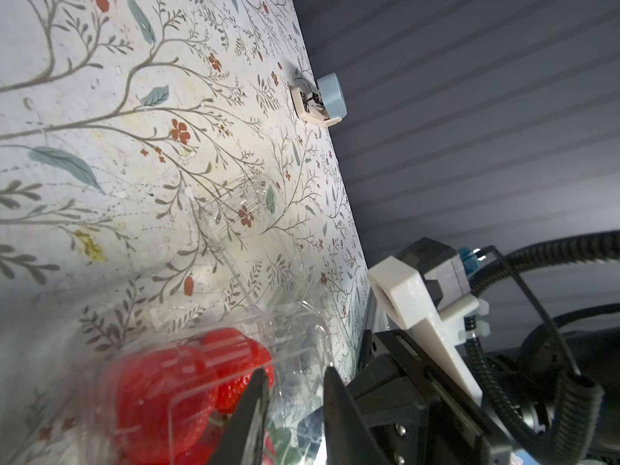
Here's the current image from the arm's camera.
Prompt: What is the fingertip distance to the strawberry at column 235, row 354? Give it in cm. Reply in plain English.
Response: It's 4.3cm.

